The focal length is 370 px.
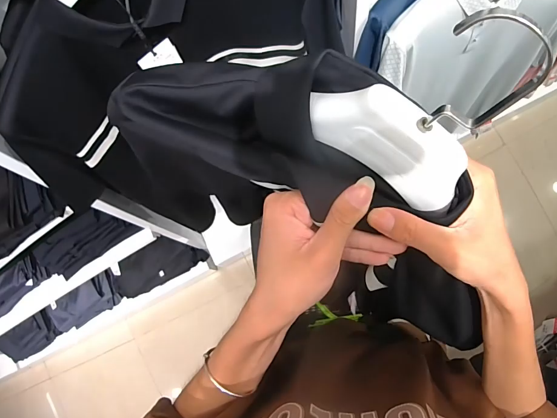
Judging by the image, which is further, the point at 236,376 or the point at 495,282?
the point at 236,376

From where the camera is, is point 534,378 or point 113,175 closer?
point 534,378

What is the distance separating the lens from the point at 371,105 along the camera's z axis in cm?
20.5

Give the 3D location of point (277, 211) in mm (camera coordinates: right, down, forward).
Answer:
(-1, 1, 241)

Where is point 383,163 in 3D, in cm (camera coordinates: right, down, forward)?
(7.0, -3.1, 24.2)

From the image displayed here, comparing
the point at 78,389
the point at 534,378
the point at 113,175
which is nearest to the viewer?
the point at 534,378

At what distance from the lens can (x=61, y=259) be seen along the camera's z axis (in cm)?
95.6

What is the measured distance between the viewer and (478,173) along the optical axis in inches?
8.96

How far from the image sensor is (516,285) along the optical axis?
22.4 cm

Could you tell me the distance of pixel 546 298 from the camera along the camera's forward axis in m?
1.191

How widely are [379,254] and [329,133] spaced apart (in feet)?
0.296

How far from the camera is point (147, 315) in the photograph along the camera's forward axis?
4.750 feet

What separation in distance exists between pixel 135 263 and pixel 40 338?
2.167 ft

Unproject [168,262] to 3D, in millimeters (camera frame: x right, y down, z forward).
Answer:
(-419, 199, 1362)

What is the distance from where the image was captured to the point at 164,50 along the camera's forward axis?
408mm

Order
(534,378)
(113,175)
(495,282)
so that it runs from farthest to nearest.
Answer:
1. (113,175)
2. (534,378)
3. (495,282)

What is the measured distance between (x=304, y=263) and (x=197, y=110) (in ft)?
0.455

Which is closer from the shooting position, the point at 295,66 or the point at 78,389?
the point at 295,66

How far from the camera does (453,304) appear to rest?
29.2cm

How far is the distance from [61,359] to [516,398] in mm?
1898

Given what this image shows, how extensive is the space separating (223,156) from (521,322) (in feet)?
0.865

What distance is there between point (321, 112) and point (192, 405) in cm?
28.1

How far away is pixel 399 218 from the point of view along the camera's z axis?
231 millimetres
